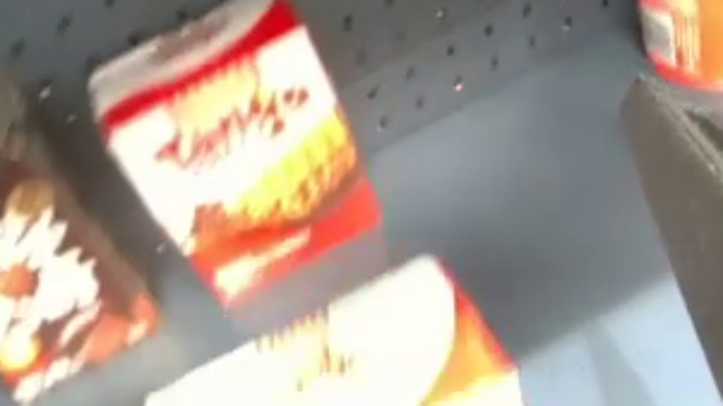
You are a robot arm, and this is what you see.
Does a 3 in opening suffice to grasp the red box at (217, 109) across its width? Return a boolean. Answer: false
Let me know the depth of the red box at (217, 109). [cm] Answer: 34.9 cm
